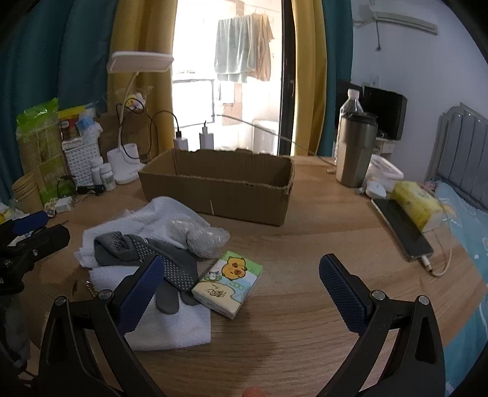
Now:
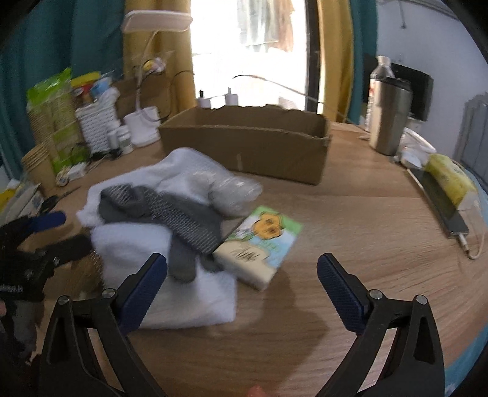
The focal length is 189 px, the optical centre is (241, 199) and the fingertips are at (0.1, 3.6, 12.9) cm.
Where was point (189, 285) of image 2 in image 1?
[173, 316]
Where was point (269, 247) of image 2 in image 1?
[235, 286]
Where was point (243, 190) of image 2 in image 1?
[214, 238]
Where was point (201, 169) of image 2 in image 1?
[177, 216]
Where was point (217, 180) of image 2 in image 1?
[191, 230]
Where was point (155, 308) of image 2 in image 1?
[146, 335]
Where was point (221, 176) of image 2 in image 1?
[195, 226]
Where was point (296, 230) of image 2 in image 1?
[257, 271]
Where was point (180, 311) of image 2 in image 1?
[167, 336]
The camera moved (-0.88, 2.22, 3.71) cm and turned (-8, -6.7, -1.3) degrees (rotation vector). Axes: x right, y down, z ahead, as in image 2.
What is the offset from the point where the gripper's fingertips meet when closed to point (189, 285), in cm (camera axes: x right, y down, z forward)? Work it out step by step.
Same point in image 1: (173, 316)
Lens distortion: too large to triangulate
Depth by eye ≈ 13.2 cm
Right of the camera ≈ -4.0 cm
Down from the camera ≈ 6.7 cm
Offset = (right, down, depth) - fingertips = (-4.0, 6.7, 13.2) - (0.1, 3.6, 12.9) = (-4.1, 3.1, 0.3) cm
Is that point where the fingertips would close? no
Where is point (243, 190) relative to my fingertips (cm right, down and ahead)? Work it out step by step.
Same point in image 1: (214, 238)
Lens distortion: too large to triangulate
Depth by eye ≈ 17.4 cm
Right of the camera = (x - centre x) × depth / focal length = (243 - 241) × 17.4 / 189 = 0.2 cm
Down from the camera = (y - centre y) × depth / focal length = (190 - 199) × 17.4 / 189 = -0.8 cm
Offset = (right, down, depth) - fingertips = (0.2, -0.8, 17.4) - (0.1, 3.6, 12.9) = (0.1, -4.4, 4.5) cm
Is that point where the fingertips would close? no
